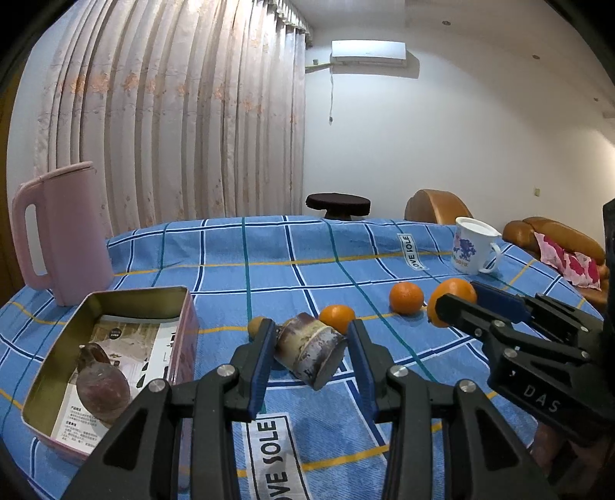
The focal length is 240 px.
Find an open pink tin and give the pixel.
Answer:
[42, 392]

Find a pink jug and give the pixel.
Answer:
[65, 235]

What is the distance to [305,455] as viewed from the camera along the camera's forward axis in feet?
0.399

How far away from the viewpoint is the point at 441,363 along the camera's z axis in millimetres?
199

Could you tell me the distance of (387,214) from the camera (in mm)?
2543

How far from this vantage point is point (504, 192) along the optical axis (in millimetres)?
2010

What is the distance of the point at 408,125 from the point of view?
206.5cm

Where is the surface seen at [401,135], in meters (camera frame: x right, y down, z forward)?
(0.988, -1.404, 2.139)

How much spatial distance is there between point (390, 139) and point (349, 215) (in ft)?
3.403

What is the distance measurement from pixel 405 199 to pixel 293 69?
6.095 feet

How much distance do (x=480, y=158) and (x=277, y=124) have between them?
222.7 cm

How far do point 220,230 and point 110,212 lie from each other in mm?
778

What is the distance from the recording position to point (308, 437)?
5.36 inches

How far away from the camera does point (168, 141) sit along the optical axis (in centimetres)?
93.1

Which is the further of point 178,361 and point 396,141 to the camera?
point 396,141

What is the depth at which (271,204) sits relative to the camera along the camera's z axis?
6.897 ft

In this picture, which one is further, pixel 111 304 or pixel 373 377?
pixel 111 304

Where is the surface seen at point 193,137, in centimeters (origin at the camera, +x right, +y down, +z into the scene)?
(-64.6, -71.0, 106.1)

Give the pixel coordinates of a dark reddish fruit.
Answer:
(102,389)

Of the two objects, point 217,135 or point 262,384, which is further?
point 217,135
